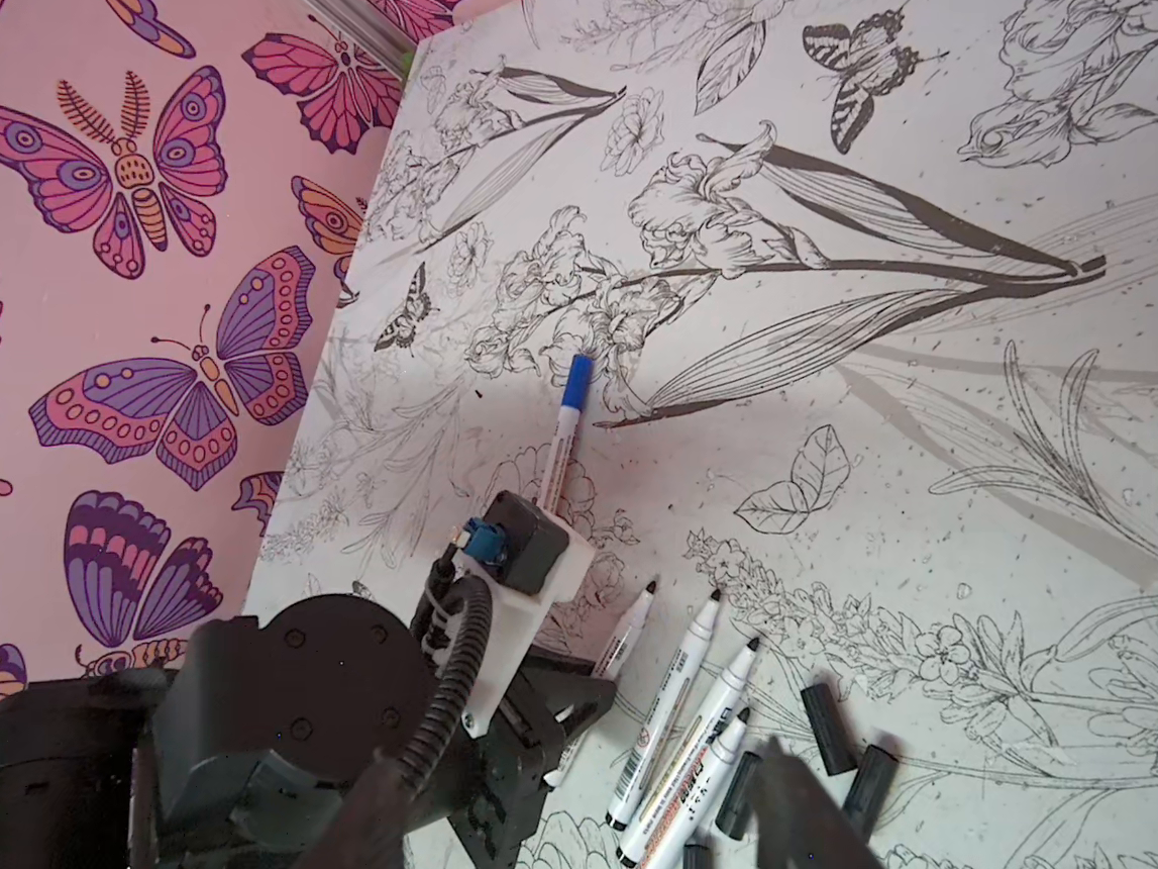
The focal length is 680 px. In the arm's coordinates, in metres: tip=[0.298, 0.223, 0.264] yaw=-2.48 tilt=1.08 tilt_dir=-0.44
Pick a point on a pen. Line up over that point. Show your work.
Pen: pixel (695, 642)
Where the gripper would land: (976, 763)
Offset right in the picture ≈ -0.116 m
Offset up in the picture ≈ 0.053 m
Picture right, in the arm's axes = (cos(yaw), sin(yaw)) = (cos(-2.48), sin(-2.48)) = (-0.789, -0.614)
Picture up, in the arm's axes = (-sin(yaw), cos(yaw)) = (0.614, -0.789)
Move = offset right × picture right + offset up × picture up = -0.116 × (-0.789, -0.614) + 0.053 × (0.614, -0.789) = (0.124, 0.029) m
Goal = tip + move = (0.298, 0.223) + (0.124, 0.029) = (0.422, 0.252) m
Distance to move = √(0.124² + 0.029²) = 0.127 m
Lined up before moving (within 0.02 m)? 0.127 ≥ 0.02, so no
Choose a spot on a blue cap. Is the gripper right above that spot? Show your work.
Blue cap: pixel (581, 364)
Where the gripper would land: (976, 763)
Offset right in the picture ≈ -0.185 m
Offset up in the picture ≈ 0.225 m
Picture right, in the arm's axes = (cos(yaw), sin(yaw)) = (cos(-2.48), sin(-2.48)) = (-0.789, -0.614)
Picture up, in the arm's axes = (-sin(yaw), cos(yaw)) = (0.614, -0.789)
Move = offset right × picture right + offset up × picture up = -0.185 × (-0.789, -0.614) + 0.225 × (0.614, -0.789) = (0.284, -0.064) m
Goal = tip + move = (0.298, 0.223) + (0.284, -0.064) = (0.582, 0.159) m
Distance to move = √(0.284² + (-0.064)²) = 0.291 m
Lined up (within 0.02 m)? 0.291 ≥ 0.02, so no
